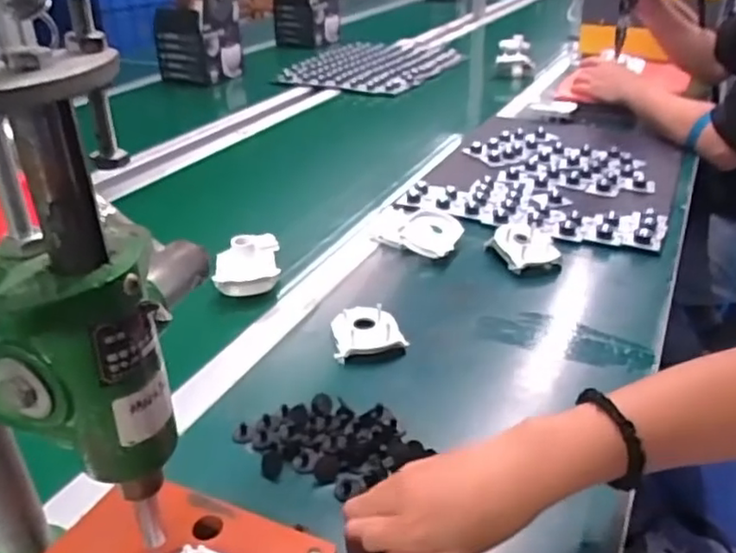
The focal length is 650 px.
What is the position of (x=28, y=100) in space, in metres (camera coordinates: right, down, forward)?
(-0.104, -0.054, 0.201)

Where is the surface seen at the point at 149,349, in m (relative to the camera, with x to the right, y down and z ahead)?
(-0.090, 0.030, 0.270)

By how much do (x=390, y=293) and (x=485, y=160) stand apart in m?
0.41

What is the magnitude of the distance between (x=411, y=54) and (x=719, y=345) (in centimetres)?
104.1

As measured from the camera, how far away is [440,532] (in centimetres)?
37.7

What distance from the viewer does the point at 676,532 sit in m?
0.85

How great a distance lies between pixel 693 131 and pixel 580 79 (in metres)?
0.28

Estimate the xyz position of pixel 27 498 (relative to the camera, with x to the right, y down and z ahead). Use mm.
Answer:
(-193, 126, 371)

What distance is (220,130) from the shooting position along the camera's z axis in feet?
4.06

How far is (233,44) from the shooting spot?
5.479 ft

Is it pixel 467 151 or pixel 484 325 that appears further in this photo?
pixel 467 151

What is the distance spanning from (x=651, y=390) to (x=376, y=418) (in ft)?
0.72

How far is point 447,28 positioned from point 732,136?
1254 millimetres

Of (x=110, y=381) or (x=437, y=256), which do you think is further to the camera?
(x=437, y=256)

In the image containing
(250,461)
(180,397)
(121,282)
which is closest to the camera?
(121,282)

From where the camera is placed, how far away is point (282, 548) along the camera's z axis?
0.37 metres

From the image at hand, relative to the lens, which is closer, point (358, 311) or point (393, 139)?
point (358, 311)

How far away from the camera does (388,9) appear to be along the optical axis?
8.821 ft

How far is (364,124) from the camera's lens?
1497mm

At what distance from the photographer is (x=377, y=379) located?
1.982ft

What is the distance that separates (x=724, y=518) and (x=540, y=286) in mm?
413

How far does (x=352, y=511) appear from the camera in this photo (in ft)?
1.36

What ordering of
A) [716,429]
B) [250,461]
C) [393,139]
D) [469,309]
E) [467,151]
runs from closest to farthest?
[716,429] → [250,461] → [469,309] → [467,151] → [393,139]
